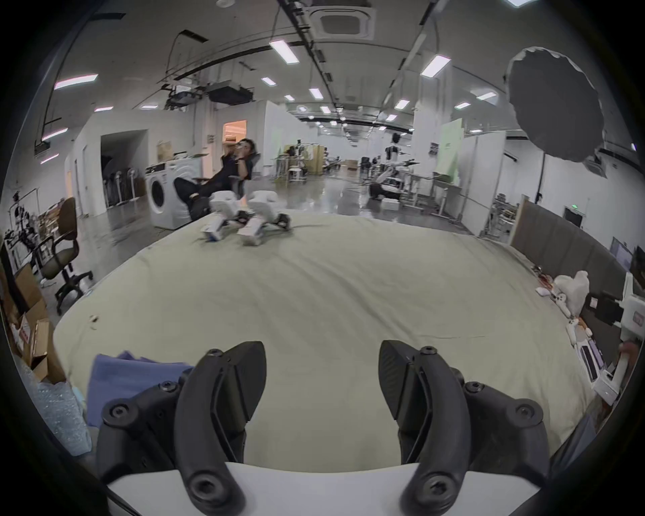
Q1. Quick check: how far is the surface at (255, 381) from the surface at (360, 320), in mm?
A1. 313

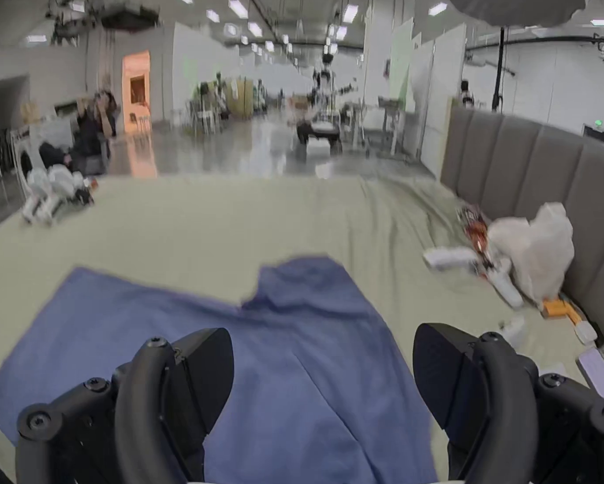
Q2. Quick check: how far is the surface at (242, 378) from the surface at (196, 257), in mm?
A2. 301

